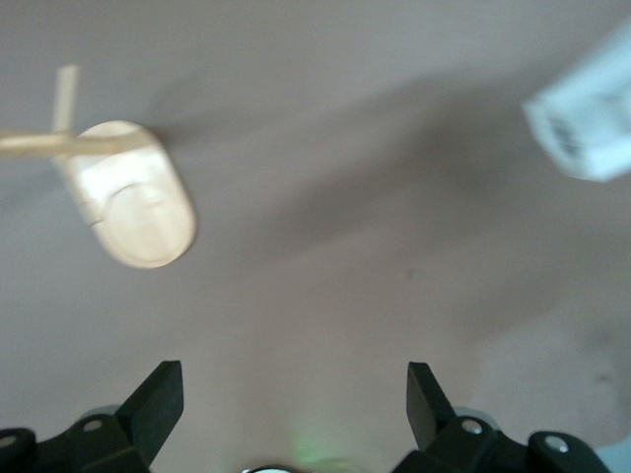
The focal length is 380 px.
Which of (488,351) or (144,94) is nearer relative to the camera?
(144,94)

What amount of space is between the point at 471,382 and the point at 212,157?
1.970ft

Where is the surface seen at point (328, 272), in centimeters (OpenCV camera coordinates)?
(1.7, 5.2, 62.4)

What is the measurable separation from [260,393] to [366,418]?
199 mm

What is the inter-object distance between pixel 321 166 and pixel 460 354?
1.370 feet

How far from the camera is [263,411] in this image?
0.667 m

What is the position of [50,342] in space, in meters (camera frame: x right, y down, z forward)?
(-0.424, 0.161, 0.599)

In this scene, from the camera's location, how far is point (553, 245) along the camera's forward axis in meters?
0.656

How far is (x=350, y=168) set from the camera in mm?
590

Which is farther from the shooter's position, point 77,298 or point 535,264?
point 535,264

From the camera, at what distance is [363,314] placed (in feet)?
2.122

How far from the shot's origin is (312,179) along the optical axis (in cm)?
58.8

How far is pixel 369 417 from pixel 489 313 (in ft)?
0.937

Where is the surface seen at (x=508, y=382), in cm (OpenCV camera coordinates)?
(35.5, 26.6, 70.9)

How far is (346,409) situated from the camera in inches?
26.96

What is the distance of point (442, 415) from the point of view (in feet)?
0.378

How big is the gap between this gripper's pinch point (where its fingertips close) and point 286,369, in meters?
0.516

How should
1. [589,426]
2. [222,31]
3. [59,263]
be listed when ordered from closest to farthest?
[222,31]
[59,263]
[589,426]

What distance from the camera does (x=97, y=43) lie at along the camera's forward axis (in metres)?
0.517

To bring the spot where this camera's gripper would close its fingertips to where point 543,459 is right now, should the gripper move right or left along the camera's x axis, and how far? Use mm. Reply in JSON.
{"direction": "right", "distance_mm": 64}

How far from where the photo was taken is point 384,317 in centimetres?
65.2

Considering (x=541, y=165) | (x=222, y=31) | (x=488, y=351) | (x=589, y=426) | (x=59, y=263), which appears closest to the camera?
(x=222, y=31)

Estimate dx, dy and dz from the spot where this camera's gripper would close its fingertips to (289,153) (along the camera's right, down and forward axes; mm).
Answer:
(-34, -194, 412)

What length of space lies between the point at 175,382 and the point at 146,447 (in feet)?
0.081

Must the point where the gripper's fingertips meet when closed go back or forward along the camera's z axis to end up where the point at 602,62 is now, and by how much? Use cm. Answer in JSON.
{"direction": "forward", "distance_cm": 5.0}

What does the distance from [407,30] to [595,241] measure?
48.5 cm

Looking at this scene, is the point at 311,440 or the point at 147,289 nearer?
the point at 147,289
